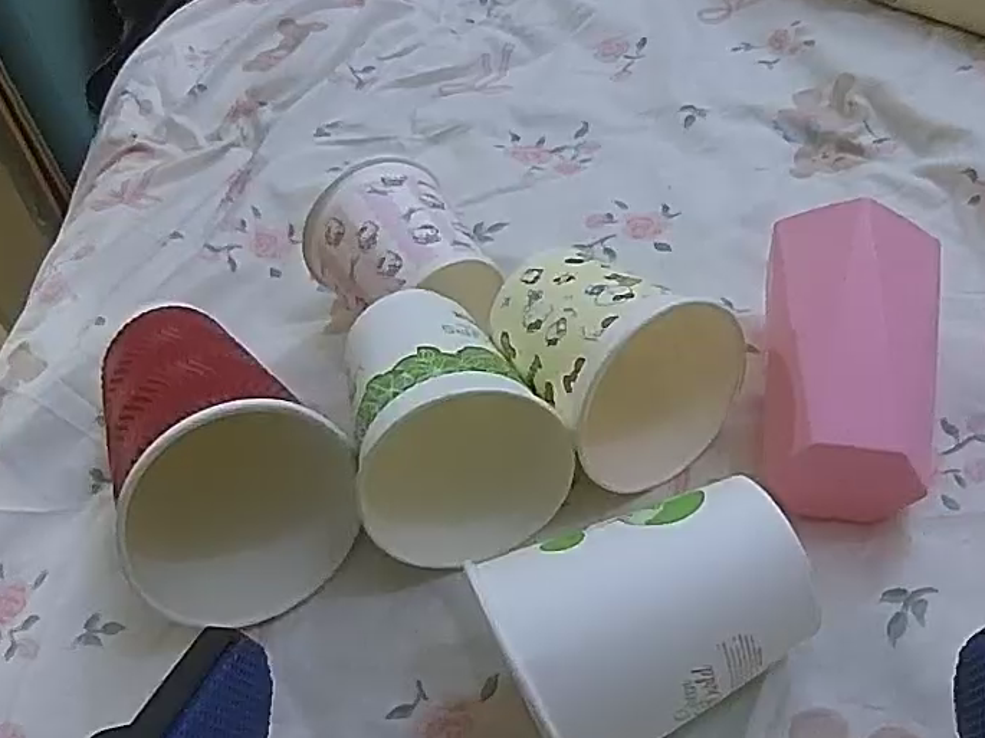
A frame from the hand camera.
<question>To nest the pink-patterned cup at column 378, row 233 onto the yellow-patterned cup at column 643, row 370, which horizontal direction must the pink-patterned cup at column 378, row 233 move as the camera sees it: right or left?</question>
<answer>Right</answer>
<question>Is the pink faceted container at column 850, row 272 more or less of a hazard to an arm working on the right side of the view than to one on the left?</question>
<answer>More</answer>
<question>To wedge a folded napkin into the gap between the yellow-patterned cup at column 643, row 370 and the pink-patterned cup at column 378, row 233, which side of the yellow-patterned cup at column 643, row 370 should it go against, from the camera's view: right or left?</question>
<answer>Left</answer>
<question>If y grows downward from the top of the photo, does the pink-patterned cup at column 378, row 233 have a smaller y than the yellow-patterned cup at column 643, row 370?</question>
<answer>Yes</answer>
<question>To drop the pink faceted container at column 850, row 272 out of the shot soonest, which way should the camera pan, left or right?</question>
<answer>Left</answer>
